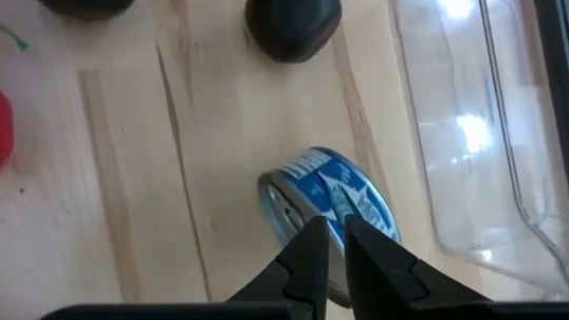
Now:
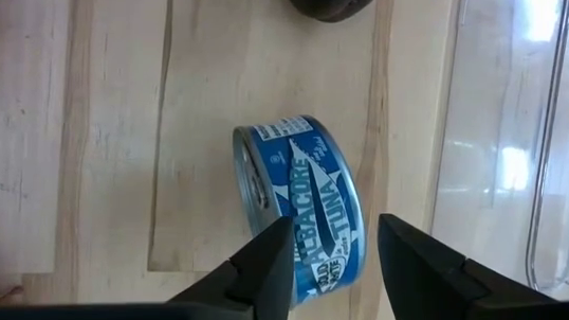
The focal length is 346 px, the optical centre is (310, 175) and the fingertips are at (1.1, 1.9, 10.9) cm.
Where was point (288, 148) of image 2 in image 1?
[320, 180]
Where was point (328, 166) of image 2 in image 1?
[356, 185]
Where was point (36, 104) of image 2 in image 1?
[77, 200]
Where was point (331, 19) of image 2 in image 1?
[305, 59]
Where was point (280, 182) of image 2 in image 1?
[326, 208]
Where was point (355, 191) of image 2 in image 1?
[382, 197]
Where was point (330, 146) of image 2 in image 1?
[351, 168]
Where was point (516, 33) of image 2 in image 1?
[445, 25]
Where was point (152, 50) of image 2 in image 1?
[162, 126]
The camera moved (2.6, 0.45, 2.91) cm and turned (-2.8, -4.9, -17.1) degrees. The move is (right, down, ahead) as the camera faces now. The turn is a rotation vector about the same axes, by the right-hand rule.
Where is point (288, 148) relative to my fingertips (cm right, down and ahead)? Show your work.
Same point in image 1: (320, 180)
Lens distortion: small
Without the rotation = (320, 180) rotated by (2.8, 4.9, 17.1) degrees = (350, 170)
Disparity in x = 350 - 288 = 62 px
Pixels from centre = 350 - 310 = 40 px
Depth = (focal length * move right - pixels from centre * move ahead) / disparity = (346 * 2.6 - 40 * 2.91) / 62 = (899.6 - 116.4) / 62 = 783.2 / 62 = 12.6 cm
Right of the camera = (x - centre x) * depth / focal length = (288 - 310) * 12.6 / 346 = -0.8 cm
Down from the camera = (y - centre y) * depth / focal length = (148 - 175) * 12.6 / 346 = -1.0 cm
From the fingertips = (right, down, depth) - fingertips = (-0.8, -1.0, 12.6) - (1.1, 1.9, 10.9) = (-1.9, -2.9, 1.7) cm
Between the fingers? no
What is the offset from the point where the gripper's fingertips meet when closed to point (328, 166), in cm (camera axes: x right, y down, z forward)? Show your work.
Same point in image 1: (356, 185)
Lens distortion: small
Without the rotation = (356, 185) rotated by (2.8, 4.9, 17.1) degrees = (383, 186)
Disparity in x = 383 - 328 = 55 px
Pixels from centre = 383 - 310 = 73 px
Depth = (focal length * move right - pixels from centre * move ahead) / disparity = (346 * 2.6 - 73 * 2.91) / 55 = (899.6 - 212.43) / 55 = 687.17 / 55 = 12.5 cm
Right of the camera = (x - centre x) * depth / focal length = (328 - 310) * 12.5 / 346 = 0.7 cm
Down from the camera = (y - centre y) * depth / focal length = (166 - 175) * 12.5 / 346 = -0.3 cm
From the fingertips = (right, down, depth) - fingertips = (0.7, -0.3, 12.5) - (1.1, 1.9, 10.9) = (-0.4, -2.2, 1.6) cm
Between the fingers? no
